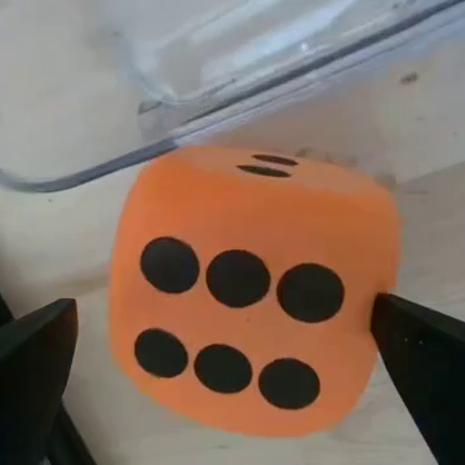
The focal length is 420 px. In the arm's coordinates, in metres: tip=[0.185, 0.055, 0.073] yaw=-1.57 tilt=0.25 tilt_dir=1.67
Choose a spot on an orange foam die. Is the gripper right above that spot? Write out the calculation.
Orange foam die: pixel (252, 304)
Where the gripper would land: (222, 309)
Gap right in the image: about 0.008 m
Gap up in the image: about 0.003 m
Image right, in the arm's axes = (cos(yaw), sin(yaw)) = (cos(-1.57), sin(-1.57)) = (0.001, -1.000)
Image up, in the arm's axes = (-sin(yaw), cos(yaw)) = (1.000, 0.001)
Move = gap right * image right + gap up * image up = 0.008 * (0.001, -1.000) + 0.003 * (1.000, 0.001) = (0.003, -0.008) m
Goal = tip + move = (0.185, 0.055) + (0.003, -0.008) = (0.188, 0.047) m
Distance to move = sqrt(0.003^2 + (-0.008)^2) = 0.009 m
Lined up (within 0.02 m)? 0.009 < 0.02, so yes
